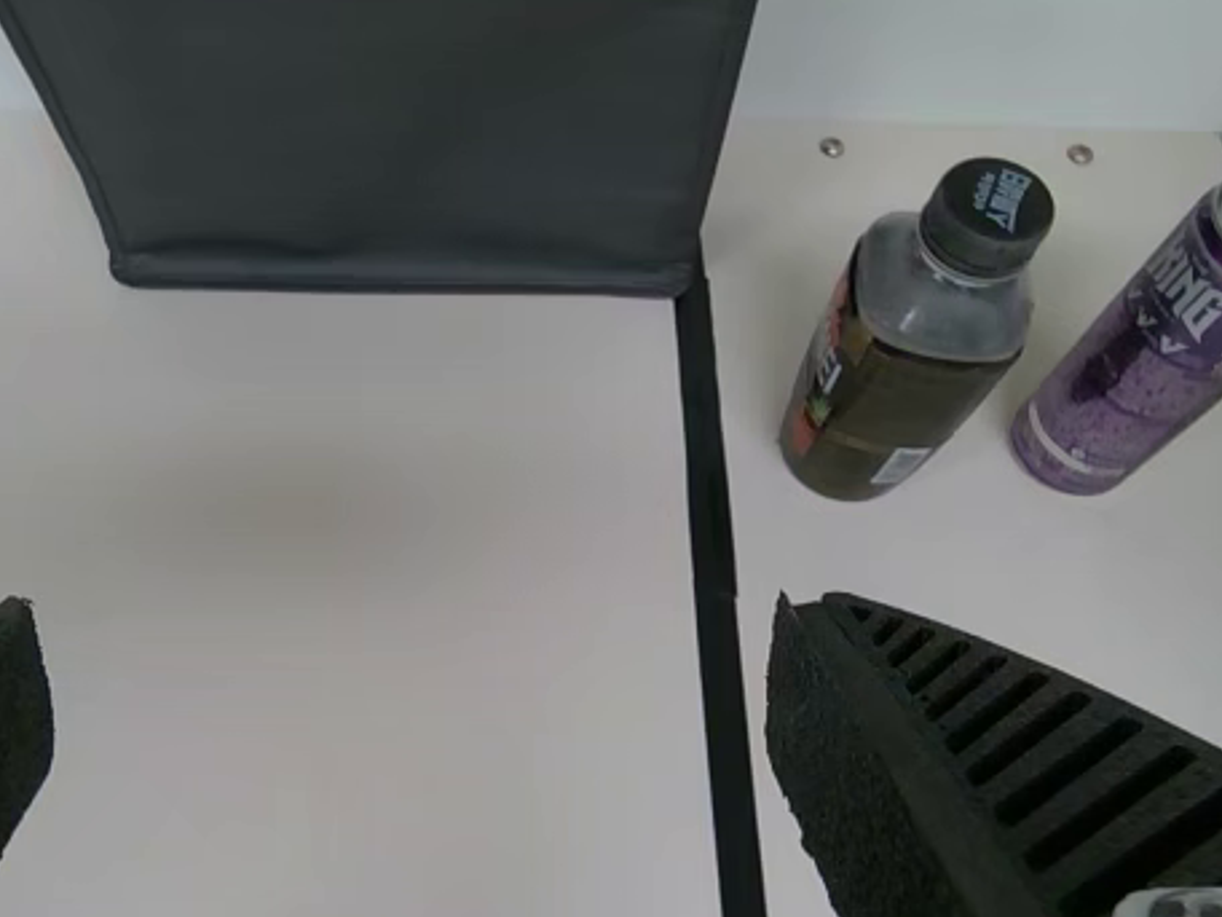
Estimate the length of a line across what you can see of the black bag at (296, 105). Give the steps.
Real size ≈ 29.3 cm
Opposite edges: (46, 105), (727, 105)
Apparent size = 727 - 46 = 681 px
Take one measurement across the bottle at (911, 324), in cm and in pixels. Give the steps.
Real size ≈ 7.0 cm
Opposite edges: (836, 287), (1004, 371)
Apparent size = sqrt((1004 - 836)^2 + (371 - 287)^2) = 188 px
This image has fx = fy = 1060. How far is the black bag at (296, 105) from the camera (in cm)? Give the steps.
Depth = focal length * real size / apparent size = 1060 * 29.3 / 681 = 45.6 cm
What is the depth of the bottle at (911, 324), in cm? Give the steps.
Depth = focal length * real size / apparent size = 1060 * 7.0 / 188 = 39.5 cm
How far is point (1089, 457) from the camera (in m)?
0.473
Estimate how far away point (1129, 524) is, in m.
0.496
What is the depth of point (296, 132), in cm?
46.2
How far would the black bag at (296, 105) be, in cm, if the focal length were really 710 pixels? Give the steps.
Depth = focal length * real size / apparent size = 710 * 29.3 / 681 = 30.5 cm
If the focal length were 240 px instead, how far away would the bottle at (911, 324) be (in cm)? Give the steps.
Depth = focal length * real size / apparent size = 240 * 7.0 / 188 = 8.9 cm
